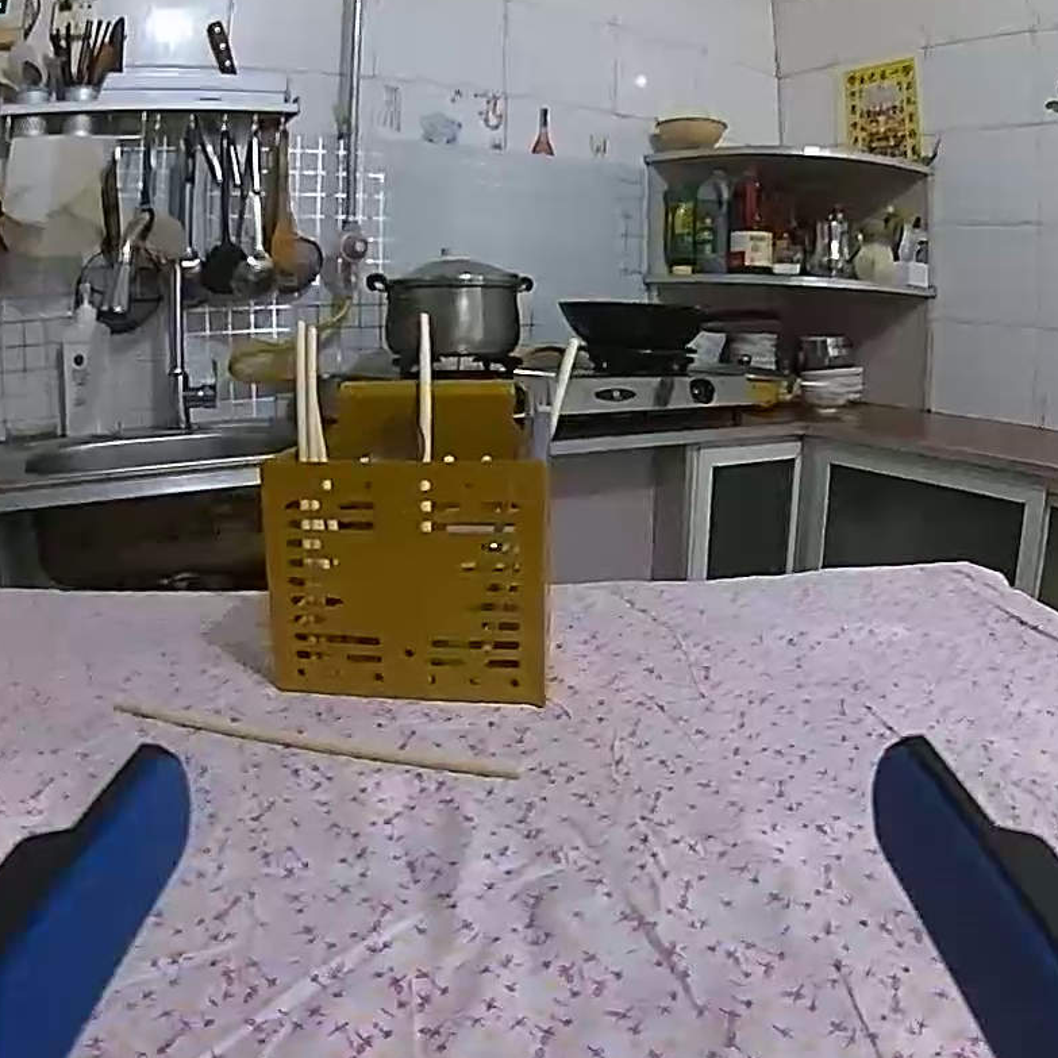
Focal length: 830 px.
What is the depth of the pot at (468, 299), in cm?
146.5
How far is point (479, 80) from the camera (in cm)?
174.8
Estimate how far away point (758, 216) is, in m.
1.92
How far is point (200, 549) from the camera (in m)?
1.13
